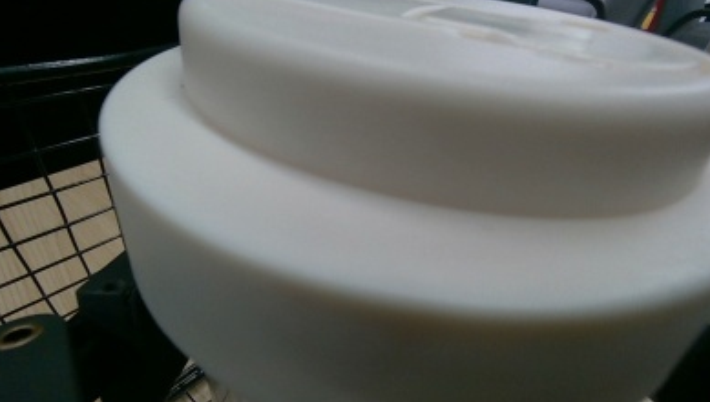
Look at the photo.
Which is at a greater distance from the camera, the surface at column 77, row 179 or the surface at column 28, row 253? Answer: The surface at column 77, row 179.
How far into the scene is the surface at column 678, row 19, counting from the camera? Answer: Approximately 2.660 metres.
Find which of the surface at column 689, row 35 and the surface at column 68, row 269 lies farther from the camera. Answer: The surface at column 689, row 35.
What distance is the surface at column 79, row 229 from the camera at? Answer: Approximately 0.284 metres.
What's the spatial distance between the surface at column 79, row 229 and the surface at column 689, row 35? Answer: Approximately 3.703 metres.
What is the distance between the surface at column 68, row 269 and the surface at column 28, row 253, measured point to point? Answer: Approximately 0.035 metres.
